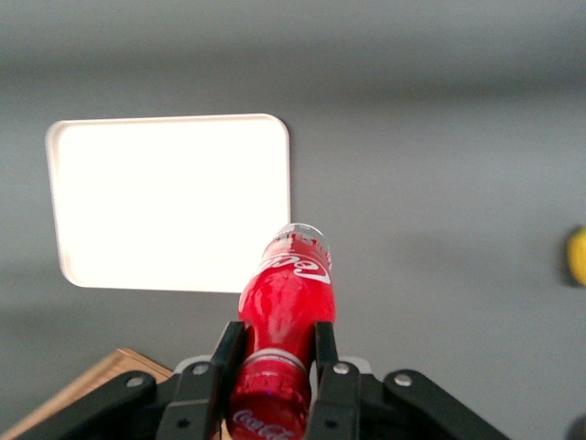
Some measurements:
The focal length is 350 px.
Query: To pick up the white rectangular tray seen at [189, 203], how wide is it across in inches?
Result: 10.6 inches.
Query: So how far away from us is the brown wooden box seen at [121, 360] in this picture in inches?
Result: 22.6 inches.
